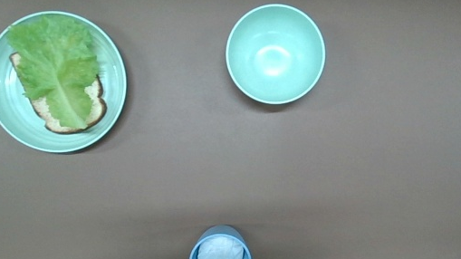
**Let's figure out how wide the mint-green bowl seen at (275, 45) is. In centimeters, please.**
13.6 cm.

